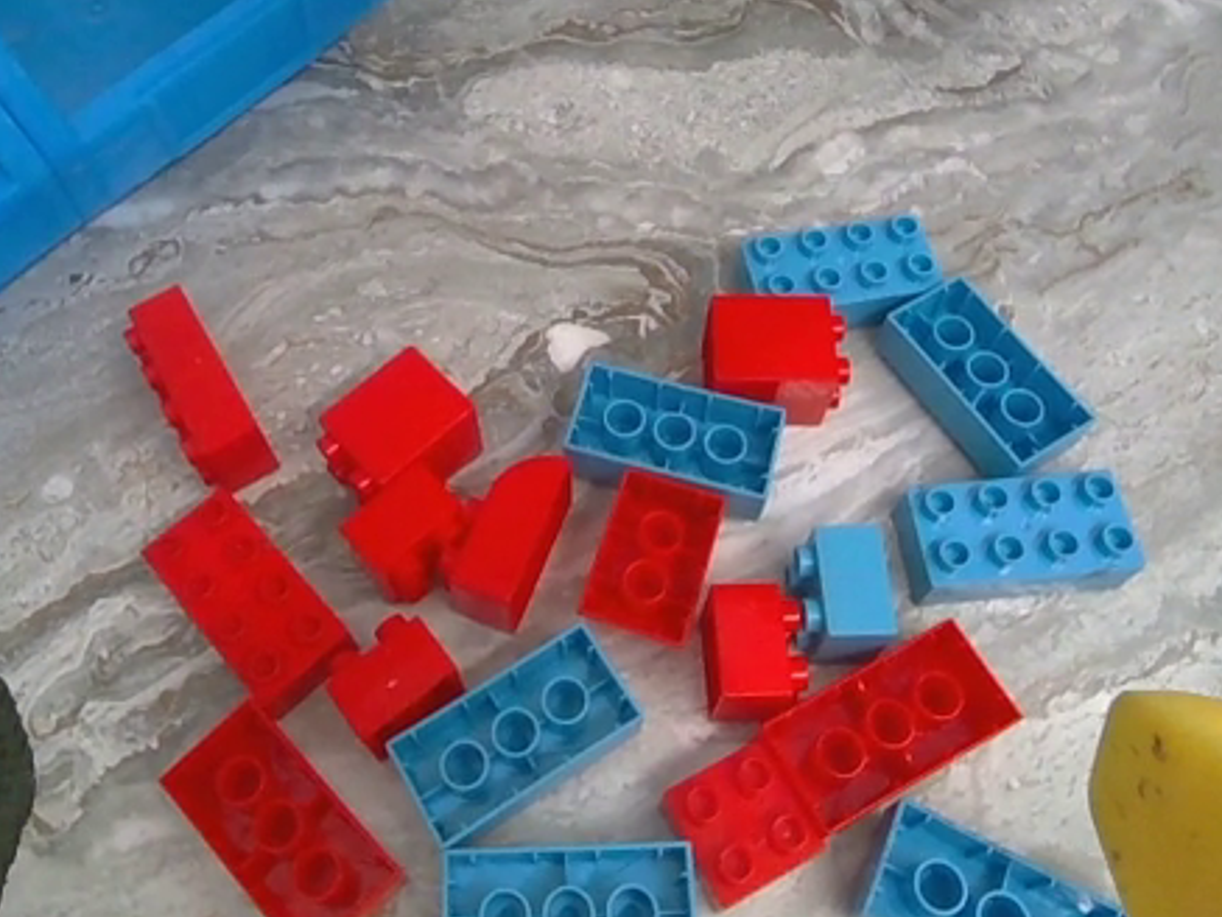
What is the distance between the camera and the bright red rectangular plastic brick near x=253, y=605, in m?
0.320 metres
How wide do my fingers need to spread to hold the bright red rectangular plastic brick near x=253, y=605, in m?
0.031 metres
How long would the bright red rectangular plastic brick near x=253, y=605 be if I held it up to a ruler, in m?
0.067 metres
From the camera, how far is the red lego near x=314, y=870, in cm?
28.4 centimetres
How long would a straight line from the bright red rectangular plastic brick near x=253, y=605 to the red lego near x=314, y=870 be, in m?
0.075 metres
